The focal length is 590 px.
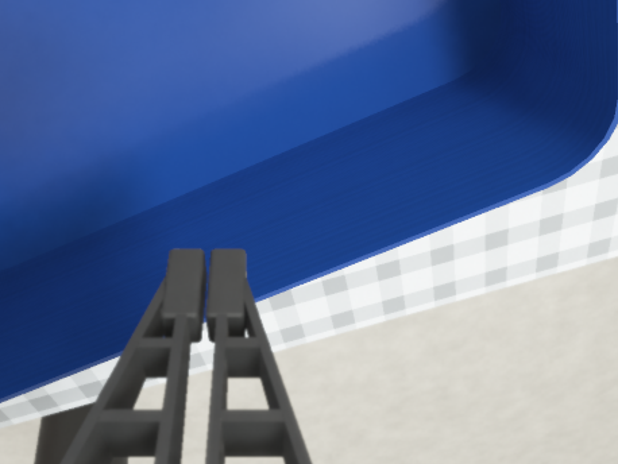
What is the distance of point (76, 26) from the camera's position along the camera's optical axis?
0.606ft

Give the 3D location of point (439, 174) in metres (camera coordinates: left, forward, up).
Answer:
(-0.043, 0.200, 0.020)

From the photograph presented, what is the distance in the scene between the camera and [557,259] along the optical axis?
12.78 inches

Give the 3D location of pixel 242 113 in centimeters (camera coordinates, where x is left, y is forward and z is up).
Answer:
(2.6, 22.1, 4.5)

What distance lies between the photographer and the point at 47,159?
21.5 cm

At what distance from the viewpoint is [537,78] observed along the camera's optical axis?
20.1 cm

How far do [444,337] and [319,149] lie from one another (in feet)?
4.636

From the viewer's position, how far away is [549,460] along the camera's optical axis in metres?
2.179

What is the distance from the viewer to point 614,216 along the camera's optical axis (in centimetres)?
31.1

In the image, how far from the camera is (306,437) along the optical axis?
1759 millimetres

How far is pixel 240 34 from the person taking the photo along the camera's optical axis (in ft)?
0.654

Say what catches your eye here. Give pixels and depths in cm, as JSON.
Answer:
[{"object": "bin", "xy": [161, 68], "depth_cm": 20.1}]
